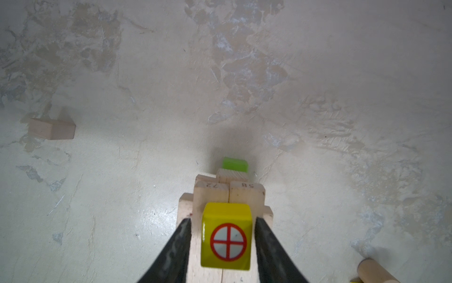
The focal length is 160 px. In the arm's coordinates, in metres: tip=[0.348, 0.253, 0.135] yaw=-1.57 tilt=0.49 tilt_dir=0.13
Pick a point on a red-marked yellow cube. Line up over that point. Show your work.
Red-marked yellow cube: pixel (226, 241)
Where the gripper would land: (221, 230)
Offset right in the image ~ 0.003 m
Offset up in the image ~ -0.004 m
Image right, in the arm's axes = (cos(yaw), sin(yaw)) = (cos(-1.57), sin(-1.57)) = (0.001, -1.000)
Image up, in the arm's axes = (-sin(yaw), cos(yaw)) = (1.000, 0.001)
Move = offset right * image right + offset up * image up = 0.003 * (0.001, -1.000) + (-0.004) * (1.000, 0.001) = (-0.004, -0.003) m
Target = tip + move = (0.348, 0.253) + (-0.004, -0.003) = (0.344, 0.250) m
Length of the move = sqrt((-0.004)**2 + (-0.003)**2) = 0.005 m
Lined up before moving (within 0.02 m)? 0.005 < 0.02, so yes
